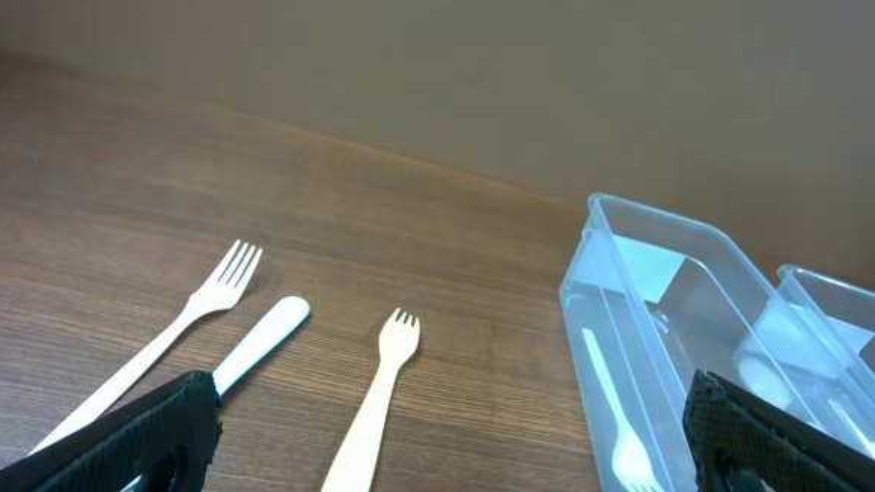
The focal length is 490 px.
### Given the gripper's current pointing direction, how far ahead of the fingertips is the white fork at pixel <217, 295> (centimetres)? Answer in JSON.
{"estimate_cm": 20.3}

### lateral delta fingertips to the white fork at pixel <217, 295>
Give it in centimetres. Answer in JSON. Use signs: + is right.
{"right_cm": -15.9}

